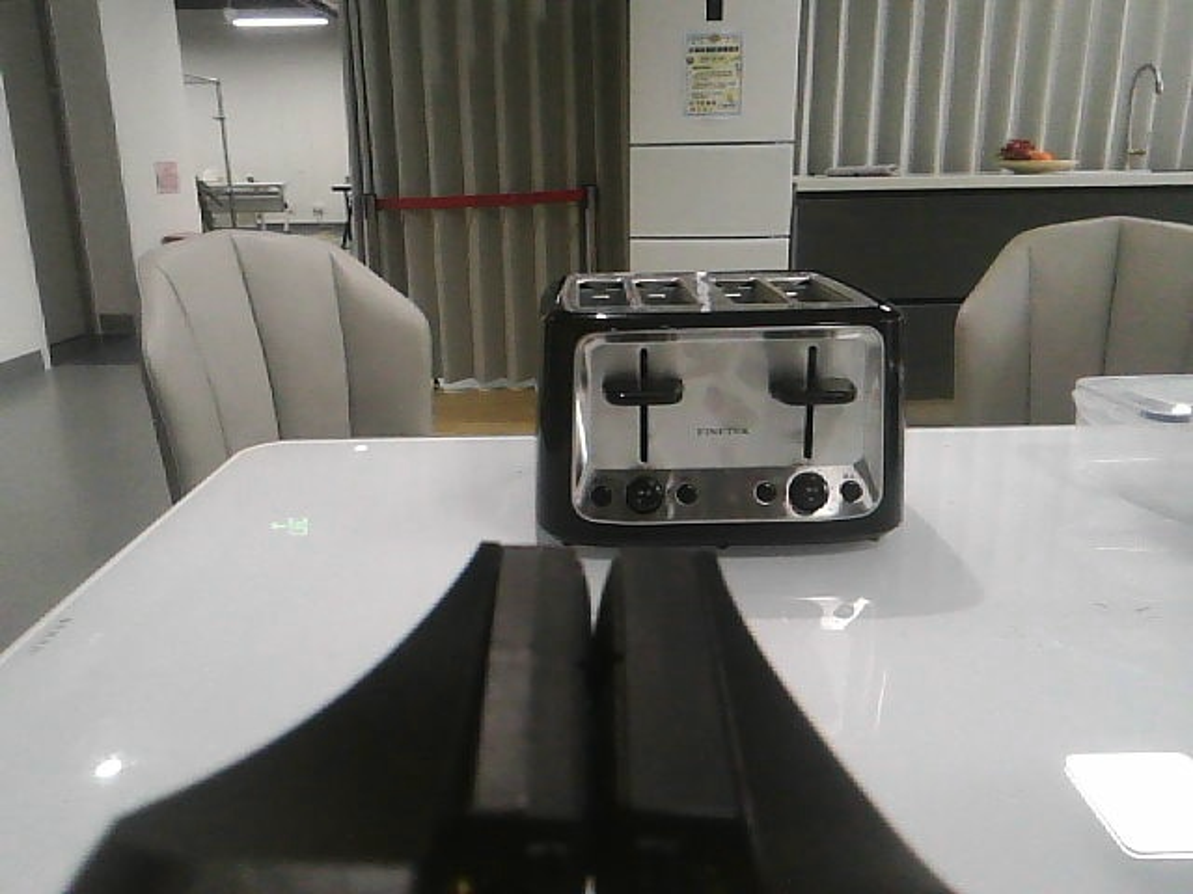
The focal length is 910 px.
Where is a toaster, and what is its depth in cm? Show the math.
Location: (722, 408)
Opposite edges: (539, 408), (901, 408)
Apparent span = 901 - 539 = 362 px
Physical span: about 24.8 cm
Depth = focal length * physical span / apparent span = 910 * 24.8 / 362 = 62.3 cm
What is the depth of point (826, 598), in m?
0.58
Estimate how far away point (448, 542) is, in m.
0.68
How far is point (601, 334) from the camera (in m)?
0.62
